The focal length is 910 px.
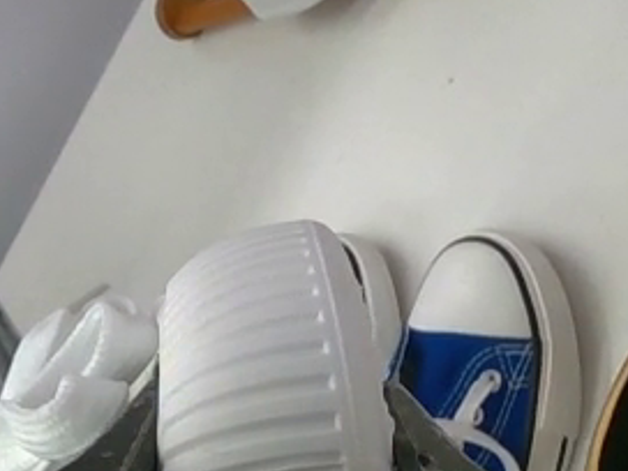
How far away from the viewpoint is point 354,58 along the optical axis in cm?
59.1

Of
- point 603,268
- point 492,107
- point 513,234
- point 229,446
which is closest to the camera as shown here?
point 229,446

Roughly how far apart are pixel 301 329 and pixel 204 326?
0.014 m

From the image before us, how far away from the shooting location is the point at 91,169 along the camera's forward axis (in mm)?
792

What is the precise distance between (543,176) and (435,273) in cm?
7.9

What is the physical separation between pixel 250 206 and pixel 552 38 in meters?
0.230

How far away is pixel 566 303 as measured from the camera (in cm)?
40.9

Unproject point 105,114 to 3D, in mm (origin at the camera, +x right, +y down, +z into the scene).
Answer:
(-185, -107, 807)

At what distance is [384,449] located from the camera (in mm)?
108

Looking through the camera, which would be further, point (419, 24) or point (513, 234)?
point (419, 24)

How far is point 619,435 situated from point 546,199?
18.2 cm

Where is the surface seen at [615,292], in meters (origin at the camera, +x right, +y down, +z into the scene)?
(0.136, 0.026, 0.408)

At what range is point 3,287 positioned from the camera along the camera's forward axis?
839 millimetres

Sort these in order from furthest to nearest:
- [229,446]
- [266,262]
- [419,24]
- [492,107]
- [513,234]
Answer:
[419,24] > [492,107] > [513,234] > [266,262] > [229,446]

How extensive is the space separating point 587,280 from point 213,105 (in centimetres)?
35.6

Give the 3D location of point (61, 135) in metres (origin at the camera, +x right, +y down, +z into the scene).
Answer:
(-0.249, -0.098, 0.896)

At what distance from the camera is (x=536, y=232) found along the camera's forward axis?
44.8cm

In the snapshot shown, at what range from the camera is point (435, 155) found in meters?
0.512

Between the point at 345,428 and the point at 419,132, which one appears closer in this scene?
the point at 345,428

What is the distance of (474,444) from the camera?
0.384 m

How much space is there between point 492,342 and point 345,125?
0.221 m

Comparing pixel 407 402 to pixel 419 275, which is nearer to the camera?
pixel 407 402

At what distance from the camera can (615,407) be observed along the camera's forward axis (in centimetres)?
29.5
